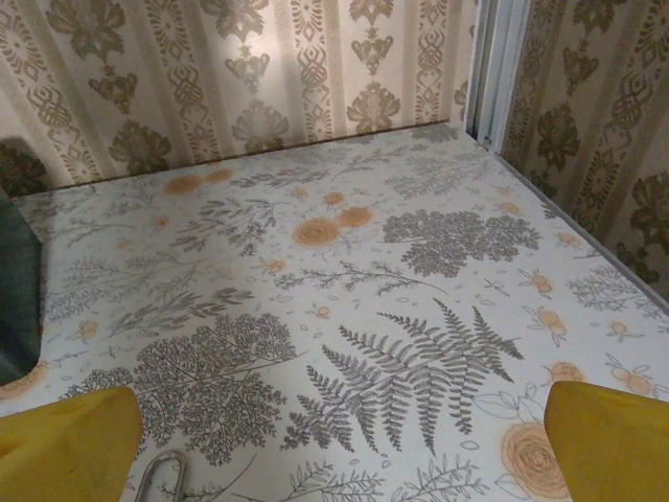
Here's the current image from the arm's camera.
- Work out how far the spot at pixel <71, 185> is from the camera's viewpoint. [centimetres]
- It's 48.2 cm away.
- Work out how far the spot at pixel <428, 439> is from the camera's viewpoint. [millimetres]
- Estimated at 223 mm.
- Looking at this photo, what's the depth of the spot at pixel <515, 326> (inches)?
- About 10.9 in from the camera.
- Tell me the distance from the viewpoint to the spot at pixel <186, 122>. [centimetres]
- The camera is 46.9 cm from the spot at pixel <186, 122>.
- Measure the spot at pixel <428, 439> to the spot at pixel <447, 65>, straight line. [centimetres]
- Somewhere around 43.8 cm.
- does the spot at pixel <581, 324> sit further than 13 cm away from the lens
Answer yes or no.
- Yes.
